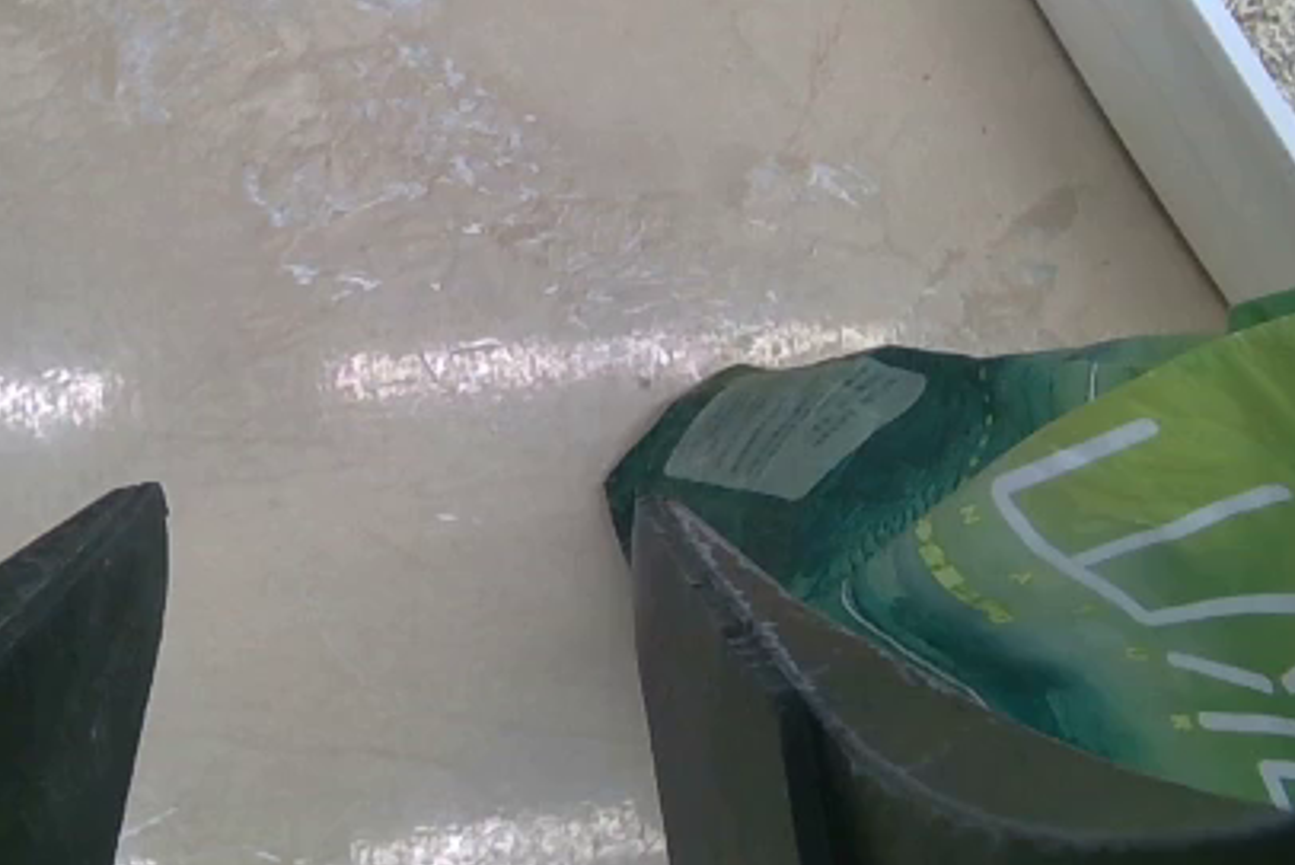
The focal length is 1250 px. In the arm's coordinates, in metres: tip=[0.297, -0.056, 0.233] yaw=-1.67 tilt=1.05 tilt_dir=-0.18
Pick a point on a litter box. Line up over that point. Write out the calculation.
Litter box: at (1181, 81)
Spot straight below the gripper: (330, 546)
Offset right in the picture ≈ 0.248 m
Offset up in the picture ≈ 0.135 m
Picture right, in the arm's axes = (cos(yaw), sin(yaw)) = (cos(-1.67), sin(-1.67)) = (-0.099, -0.995)
Picture up, in the arm's axes = (-sin(yaw), cos(yaw)) = (0.995, -0.099)
Move = offset right × picture right + offset up × picture up = 0.248 × (-0.099, -0.995) + 0.135 × (0.995, -0.099) = (0.110, -0.260) m
Target = tip + move = (0.297, -0.056) + (0.110, -0.260) = (0.407, -0.316) m
Distance to move = √(0.110² + (-0.260)²) = 0.282 m
Lined up before moving (within 0.02 m)? 0.282 ≥ 0.02, so no
